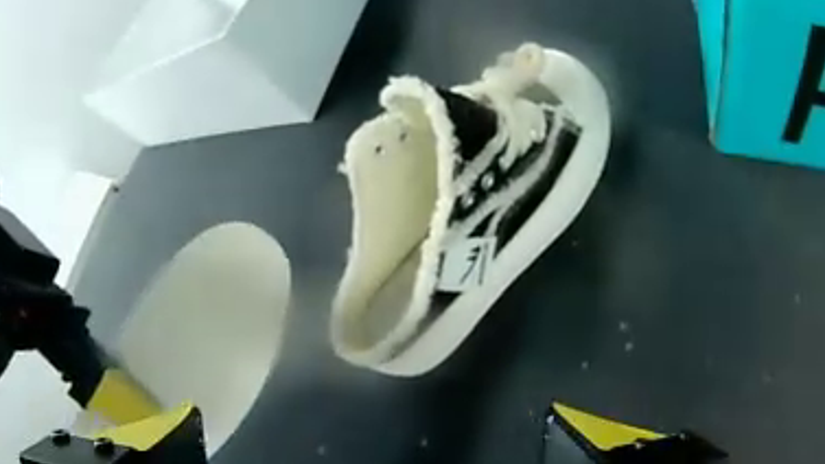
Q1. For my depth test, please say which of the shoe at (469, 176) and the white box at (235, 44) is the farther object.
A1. The white box

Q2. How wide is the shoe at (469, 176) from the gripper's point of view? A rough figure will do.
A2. 5 inches

